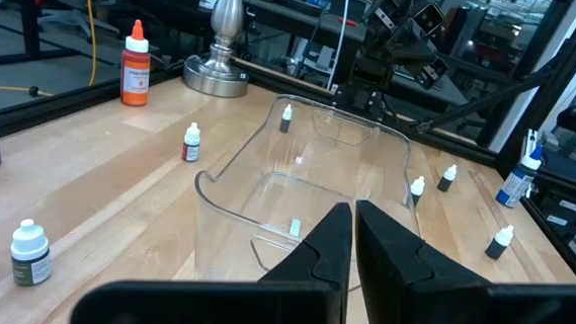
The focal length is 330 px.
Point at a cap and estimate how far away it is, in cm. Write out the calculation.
Location: (28, 244)
Opposite edges: (29, 219), (29, 259)
Size in the image = 259 − 219 = 40 px
True size ≈ 2.6 cm
Depth = focal length × true size ÷ size in the image = 330 × 2.6 ÷ 40 = 21.4 cm
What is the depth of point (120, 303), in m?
0.04
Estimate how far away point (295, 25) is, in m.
1.03
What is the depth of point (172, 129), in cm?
45.8
